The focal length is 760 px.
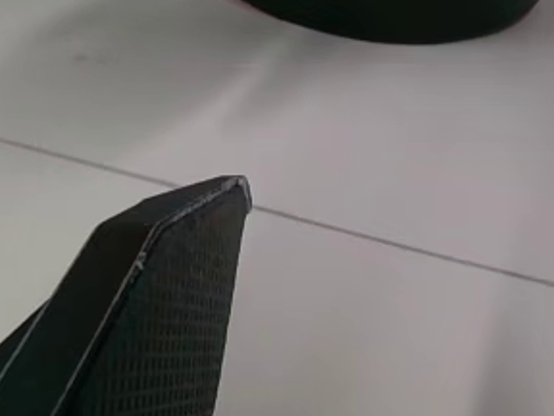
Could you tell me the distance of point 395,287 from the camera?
0.742 ft

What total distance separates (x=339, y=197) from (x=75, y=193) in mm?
85

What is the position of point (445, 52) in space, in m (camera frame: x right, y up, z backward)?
(0.081, 0.075, -0.357)

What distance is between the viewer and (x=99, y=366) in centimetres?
6.5

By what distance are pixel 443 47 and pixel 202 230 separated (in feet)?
0.999

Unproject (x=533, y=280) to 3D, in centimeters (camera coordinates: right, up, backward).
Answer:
(8.0, -2.3, -23.0)

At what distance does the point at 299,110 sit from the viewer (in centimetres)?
30.6

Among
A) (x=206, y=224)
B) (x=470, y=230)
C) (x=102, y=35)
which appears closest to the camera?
(x=206, y=224)

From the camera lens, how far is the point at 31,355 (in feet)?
0.216

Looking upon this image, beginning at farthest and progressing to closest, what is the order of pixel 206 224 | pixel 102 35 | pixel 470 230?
1. pixel 102 35
2. pixel 470 230
3. pixel 206 224

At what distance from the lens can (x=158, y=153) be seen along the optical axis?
274 mm

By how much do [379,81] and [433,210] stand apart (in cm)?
9.7

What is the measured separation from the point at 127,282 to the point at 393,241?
17.7cm

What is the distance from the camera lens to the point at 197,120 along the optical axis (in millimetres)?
294

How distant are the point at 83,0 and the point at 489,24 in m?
0.194

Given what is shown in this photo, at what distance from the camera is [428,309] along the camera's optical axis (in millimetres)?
220

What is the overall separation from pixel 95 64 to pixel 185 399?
25.8cm

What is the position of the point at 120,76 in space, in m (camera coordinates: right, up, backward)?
(-0.062, 0.053, -0.313)

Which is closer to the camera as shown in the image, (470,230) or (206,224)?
(206,224)

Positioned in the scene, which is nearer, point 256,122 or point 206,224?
point 206,224

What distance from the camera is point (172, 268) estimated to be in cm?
7.7

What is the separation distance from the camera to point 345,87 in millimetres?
325
